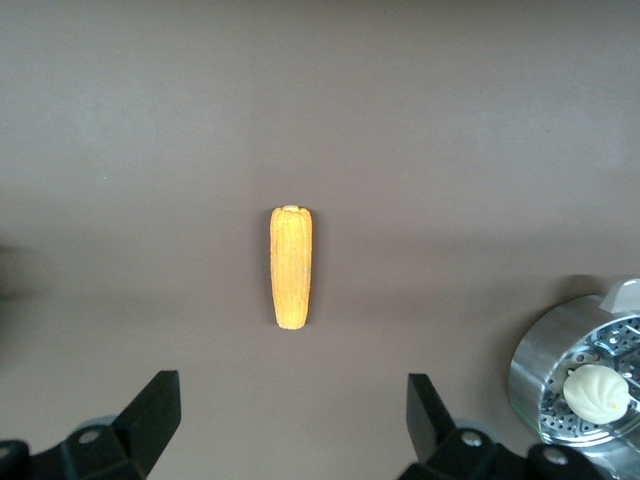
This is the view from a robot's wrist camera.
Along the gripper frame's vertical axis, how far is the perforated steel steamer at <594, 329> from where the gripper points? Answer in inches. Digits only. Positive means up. -3.1
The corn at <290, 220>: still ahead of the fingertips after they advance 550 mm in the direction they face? nope
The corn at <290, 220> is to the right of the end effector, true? nope
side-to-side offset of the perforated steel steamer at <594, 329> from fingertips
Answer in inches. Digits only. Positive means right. 13.3
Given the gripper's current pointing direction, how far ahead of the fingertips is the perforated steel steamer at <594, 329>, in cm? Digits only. 28.1
